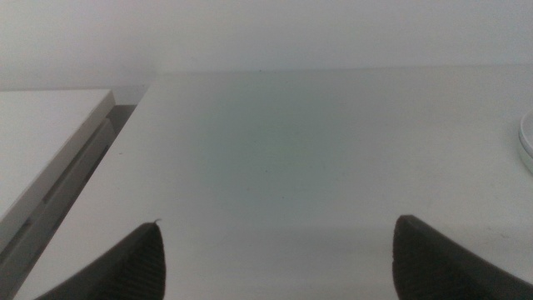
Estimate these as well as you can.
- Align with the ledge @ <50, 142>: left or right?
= left
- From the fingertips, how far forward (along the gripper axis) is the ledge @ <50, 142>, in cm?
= 33.9
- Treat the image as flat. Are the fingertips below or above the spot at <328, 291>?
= above
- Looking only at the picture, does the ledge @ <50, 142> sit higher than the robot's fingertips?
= yes
